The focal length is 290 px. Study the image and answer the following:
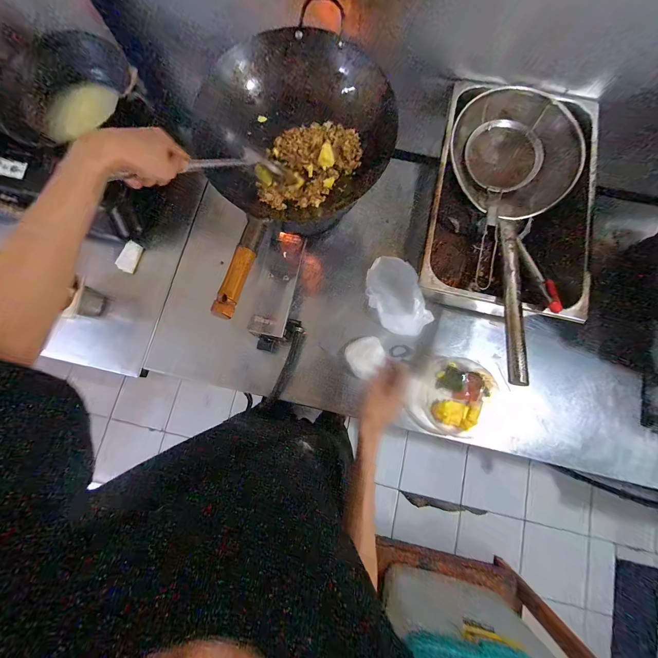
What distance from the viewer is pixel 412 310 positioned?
676 mm

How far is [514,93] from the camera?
0.661 meters

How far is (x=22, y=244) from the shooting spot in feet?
0.933

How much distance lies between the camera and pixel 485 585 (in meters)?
1.265

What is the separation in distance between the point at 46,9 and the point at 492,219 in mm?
1092

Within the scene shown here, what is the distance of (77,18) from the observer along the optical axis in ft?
2.191

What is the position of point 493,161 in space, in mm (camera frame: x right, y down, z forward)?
(395, -404, 699)

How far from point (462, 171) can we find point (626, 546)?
5.693 feet

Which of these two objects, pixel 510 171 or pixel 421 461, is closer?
pixel 510 171

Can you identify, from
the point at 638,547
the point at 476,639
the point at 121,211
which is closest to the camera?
the point at 121,211

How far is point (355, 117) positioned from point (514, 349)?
0.575m

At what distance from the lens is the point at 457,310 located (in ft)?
2.301

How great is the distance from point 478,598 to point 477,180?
1622mm

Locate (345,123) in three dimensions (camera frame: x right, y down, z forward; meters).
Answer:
(0.036, -0.451, 0.639)

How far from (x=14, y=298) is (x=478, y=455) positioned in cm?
177.0

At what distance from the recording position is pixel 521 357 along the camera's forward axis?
491mm

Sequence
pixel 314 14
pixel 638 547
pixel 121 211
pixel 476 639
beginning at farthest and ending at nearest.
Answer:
pixel 638 547, pixel 476 639, pixel 121 211, pixel 314 14

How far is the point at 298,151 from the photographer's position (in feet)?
2.130

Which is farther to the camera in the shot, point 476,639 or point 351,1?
point 476,639

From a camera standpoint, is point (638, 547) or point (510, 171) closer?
point (510, 171)

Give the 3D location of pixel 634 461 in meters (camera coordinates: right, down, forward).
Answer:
(0.652, 0.284, 0.621)

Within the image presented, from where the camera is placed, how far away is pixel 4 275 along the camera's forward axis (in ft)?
0.914

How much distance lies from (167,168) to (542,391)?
2.840 ft
